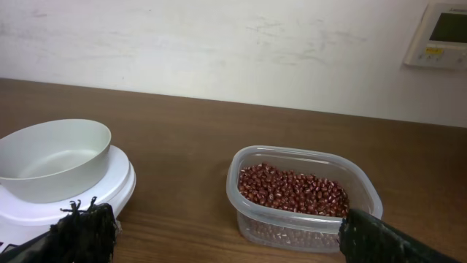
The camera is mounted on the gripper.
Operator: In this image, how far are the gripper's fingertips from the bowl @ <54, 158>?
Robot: Measured from the fingertips, the bowl @ <54, 158> is 0.317 m away.
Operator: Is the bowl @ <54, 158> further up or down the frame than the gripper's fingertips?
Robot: The bowl @ <54, 158> is further up in the frame.
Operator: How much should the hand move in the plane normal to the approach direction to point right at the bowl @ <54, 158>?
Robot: To center the bowl @ <54, 158> on the tool axis, the gripper moves 0.235 m left and 0.090 m down.
